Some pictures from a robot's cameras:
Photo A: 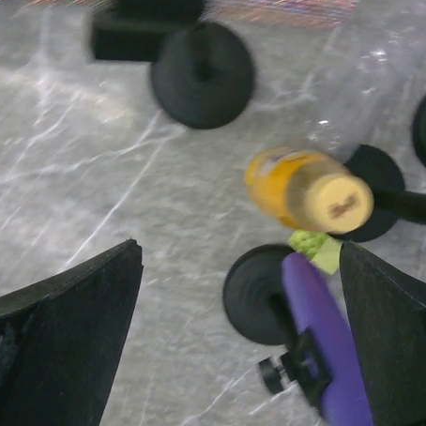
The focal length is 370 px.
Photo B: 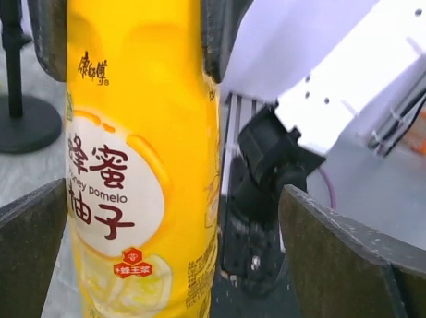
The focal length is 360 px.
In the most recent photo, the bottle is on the left.
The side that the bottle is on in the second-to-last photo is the right.
